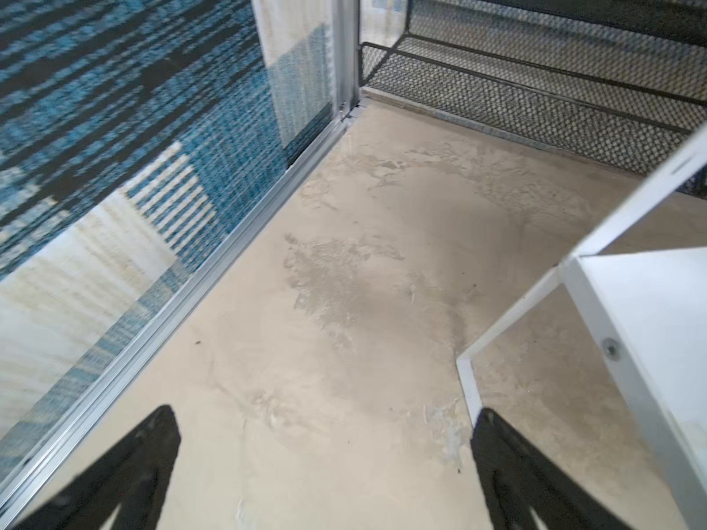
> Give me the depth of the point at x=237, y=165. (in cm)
Somewhere near 36.3 cm.
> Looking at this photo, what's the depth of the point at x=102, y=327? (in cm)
Looks like 28.9 cm.
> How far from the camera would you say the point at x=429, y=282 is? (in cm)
Its depth is about 31.2 cm.
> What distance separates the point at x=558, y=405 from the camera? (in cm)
Estimated at 25.8 cm.
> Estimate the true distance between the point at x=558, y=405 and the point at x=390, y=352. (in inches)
Estimated: 5.4 in.
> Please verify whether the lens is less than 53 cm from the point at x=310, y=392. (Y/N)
Y
